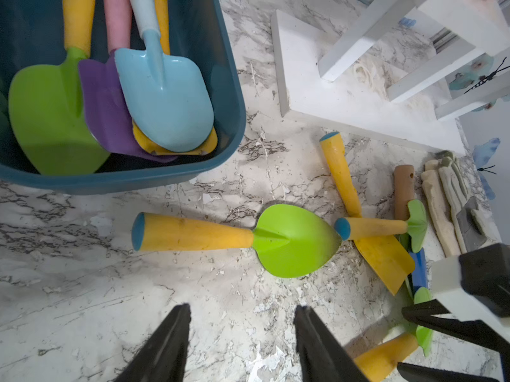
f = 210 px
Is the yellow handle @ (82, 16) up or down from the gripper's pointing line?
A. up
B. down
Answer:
A
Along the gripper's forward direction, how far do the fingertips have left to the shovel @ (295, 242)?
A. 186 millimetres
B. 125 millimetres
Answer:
B
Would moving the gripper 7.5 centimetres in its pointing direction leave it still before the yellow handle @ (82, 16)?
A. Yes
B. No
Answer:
A
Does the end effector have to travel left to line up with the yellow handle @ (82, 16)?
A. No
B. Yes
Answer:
B
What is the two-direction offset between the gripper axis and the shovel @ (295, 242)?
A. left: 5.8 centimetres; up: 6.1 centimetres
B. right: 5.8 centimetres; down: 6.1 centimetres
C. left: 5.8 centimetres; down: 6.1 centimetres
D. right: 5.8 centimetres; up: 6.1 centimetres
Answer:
B
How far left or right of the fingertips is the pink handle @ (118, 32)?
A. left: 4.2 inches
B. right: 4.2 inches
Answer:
A
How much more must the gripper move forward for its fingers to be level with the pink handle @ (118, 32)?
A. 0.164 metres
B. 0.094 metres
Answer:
A
